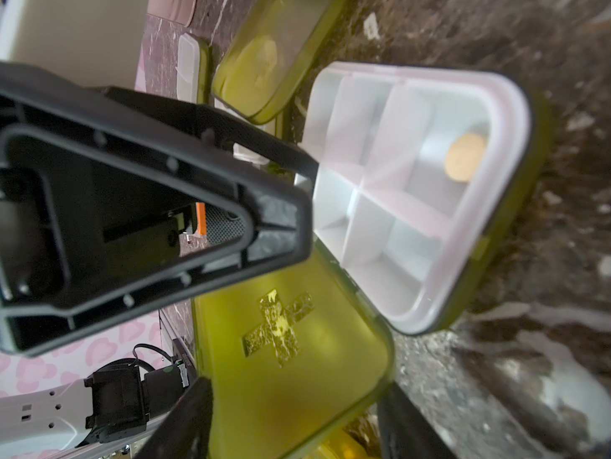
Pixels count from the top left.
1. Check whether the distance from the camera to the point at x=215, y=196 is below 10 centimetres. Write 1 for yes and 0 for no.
1
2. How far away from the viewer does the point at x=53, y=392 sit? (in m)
Approximately 0.344 metres.
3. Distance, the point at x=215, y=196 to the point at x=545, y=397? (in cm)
Approximately 10.5 centimetres.
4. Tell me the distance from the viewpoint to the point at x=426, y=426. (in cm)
Approximately 7.3 centimetres.
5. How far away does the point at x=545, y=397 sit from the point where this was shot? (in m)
Approximately 0.084 metres.
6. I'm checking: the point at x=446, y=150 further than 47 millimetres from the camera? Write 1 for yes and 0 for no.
1
